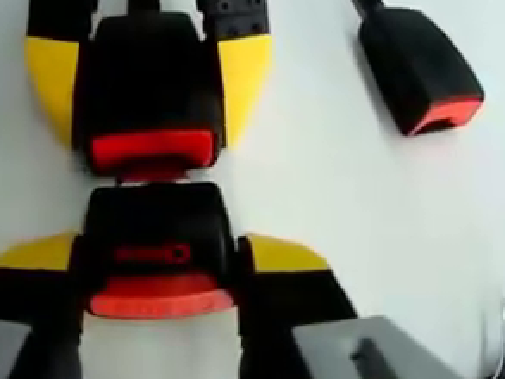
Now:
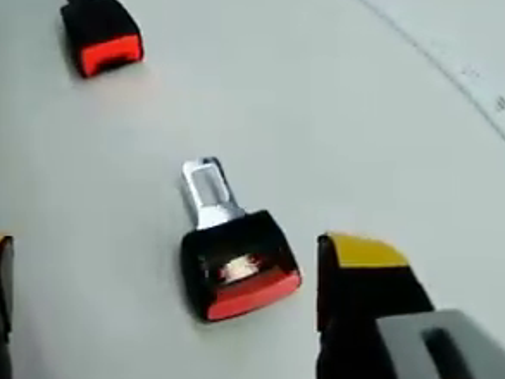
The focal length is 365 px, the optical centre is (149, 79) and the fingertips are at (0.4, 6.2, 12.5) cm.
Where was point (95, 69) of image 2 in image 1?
[422, 128]
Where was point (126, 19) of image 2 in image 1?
[464, 72]
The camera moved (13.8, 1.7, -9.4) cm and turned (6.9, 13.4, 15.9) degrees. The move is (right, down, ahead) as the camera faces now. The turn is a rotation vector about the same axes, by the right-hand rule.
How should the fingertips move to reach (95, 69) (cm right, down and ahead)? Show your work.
Same point in image 1: (422, 128)
Lens distortion: too large to triangulate
Estimated depth ≈ 25.6 cm
Right of the camera = (x − centre x) × depth ÷ focal length = (95 − 149) × 25.6 ÷ 365 = -3.8 cm
Down from the camera = (y − centre y) × depth ÷ focal length = (69 − 79) × 25.6 ÷ 365 = -0.7 cm
From the fingertips = (right, down, depth) − fingertips = (-3.8, -0.7, 25.6) − (0.4, 6.2, 12.5) = (-4.2, -6.9, 13.1) cm
Would the fingertips close on that exact spot? no
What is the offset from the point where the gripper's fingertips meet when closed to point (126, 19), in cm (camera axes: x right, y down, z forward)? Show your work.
Same point in image 1: (464, 72)
Lens distortion: too large to triangulate
Estimated depth ≈ 26.1 cm
Right of the camera = (x − centre x) × depth ÷ focal length = (126 − 149) × 26.1 ÷ 365 = -1.6 cm
Down from the camera = (y − centre y) × depth ÷ focal length = (19 − 79) × 26.1 ÷ 365 = -4.3 cm
From the fingertips = (right, down, depth) − fingertips = (-1.6, -4.3, 26.1) − (0.4, 6.2, 12.5) = (-2.0, -10.5, 13.6) cm
Would the fingertips close on that exact spot? no
